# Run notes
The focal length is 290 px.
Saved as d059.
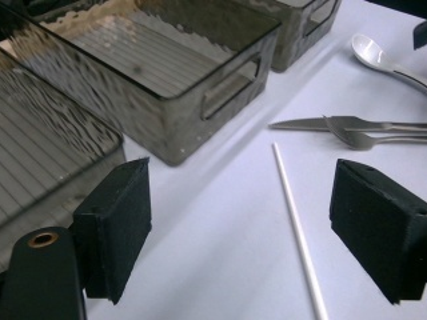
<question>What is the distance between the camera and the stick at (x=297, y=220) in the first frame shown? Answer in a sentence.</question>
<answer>Its depth is about 229 millimeters.</answer>
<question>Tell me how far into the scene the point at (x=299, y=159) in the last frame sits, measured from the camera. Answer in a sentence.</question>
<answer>It's about 267 millimeters away.</answer>
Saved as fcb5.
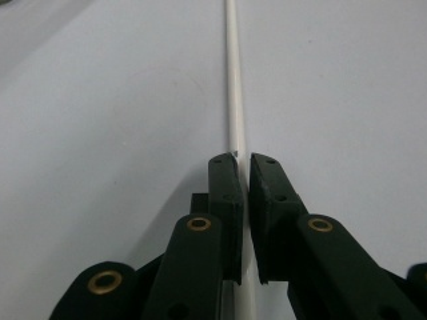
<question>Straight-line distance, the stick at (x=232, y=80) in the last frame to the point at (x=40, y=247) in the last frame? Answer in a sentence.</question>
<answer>I get 103 millimeters.</answer>
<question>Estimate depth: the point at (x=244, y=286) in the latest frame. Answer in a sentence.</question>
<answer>I'd estimate 85 millimeters.</answer>
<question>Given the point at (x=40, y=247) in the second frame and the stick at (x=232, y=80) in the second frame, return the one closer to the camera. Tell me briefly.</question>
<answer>The point at (x=40, y=247) in the second frame, it seems.</answer>
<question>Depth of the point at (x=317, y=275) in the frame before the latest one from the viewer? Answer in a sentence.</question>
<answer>The camera is 204 millimeters from the point at (x=317, y=275) in the frame before the latest one.</answer>
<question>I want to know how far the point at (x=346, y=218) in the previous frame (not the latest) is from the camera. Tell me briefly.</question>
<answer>About 92 millimeters from the camera.</answer>
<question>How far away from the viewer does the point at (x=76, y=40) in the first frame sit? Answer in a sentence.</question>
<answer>The depth is 367 millimeters.</answer>
